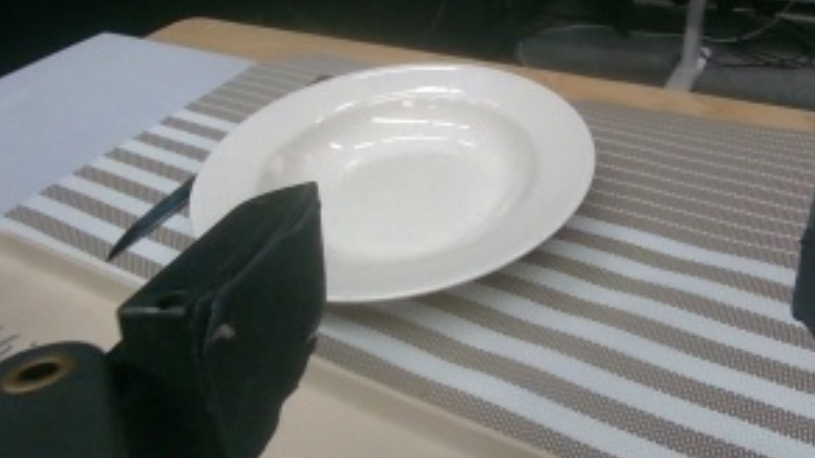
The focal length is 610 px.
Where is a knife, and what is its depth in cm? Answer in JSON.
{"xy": [171, 202], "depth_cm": 36.0}
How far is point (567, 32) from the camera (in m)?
2.039
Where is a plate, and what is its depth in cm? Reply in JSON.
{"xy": [445, 152], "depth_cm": 37.5}
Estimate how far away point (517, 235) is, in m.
0.276
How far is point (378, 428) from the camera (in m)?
0.236
